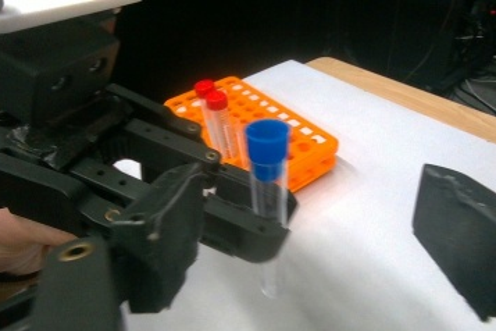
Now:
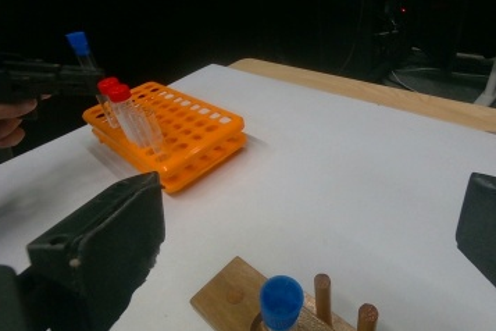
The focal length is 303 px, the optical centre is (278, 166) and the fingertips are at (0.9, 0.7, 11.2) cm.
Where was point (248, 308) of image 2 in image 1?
out of view
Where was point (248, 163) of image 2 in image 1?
[334, 190]
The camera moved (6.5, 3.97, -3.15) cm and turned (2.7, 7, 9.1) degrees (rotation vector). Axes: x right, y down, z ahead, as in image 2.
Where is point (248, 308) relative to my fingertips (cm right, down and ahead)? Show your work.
Same point in image 1: out of view, so can't triangulate
Depth by eye ≈ 14.9 cm
Right of the camera = (x - centre x) * depth / focal length = (248 - 278) * 14.9 / 303 = -1.5 cm
Down from the camera = (y - centre y) * depth / focal length = (308 - 166) * 14.9 / 303 = 7.0 cm
From the fingertips = (right, down, depth) - fingertips = (-1.5, 7.0, 14.9) - (0.9, 0.7, 11.2) = (-2.4, 6.3, 3.7) cm
Between the fingers? no
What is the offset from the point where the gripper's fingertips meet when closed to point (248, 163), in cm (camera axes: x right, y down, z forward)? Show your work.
Same point in image 1: (334, 190)
Lens distortion: small
Without the rotation = (334, 190) rotated by (-2.7, -7, -9.1) degrees = (301, 198)
Disparity in x = 301 - 248 = 53 px
Pixels from centre = 301 - 278 = 23 px
Depth = (focal length * move right - pixels from centre * move ahead) / disparity = (303 * 6.5 - 23 * (-3.15)) / 53 = (1969.5 - (-72.45)) / 53 = 2041.95 / 53 = 38.5 cm
Right of the camera = (x - centre x) * depth / focal length = (248 - 278) * 38.5 / 303 = -3.8 cm
Down from the camera = (y - centre y) * depth / focal length = (163 - 166) * 38.5 / 303 = -0.4 cm
From the fingertips = (right, down, depth) - fingertips = (-3.8, -0.4, 38.5) - (0.9, 0.7, 11.2) = (-4.7, -1.1, 27.3) cm
Between the fingers? no
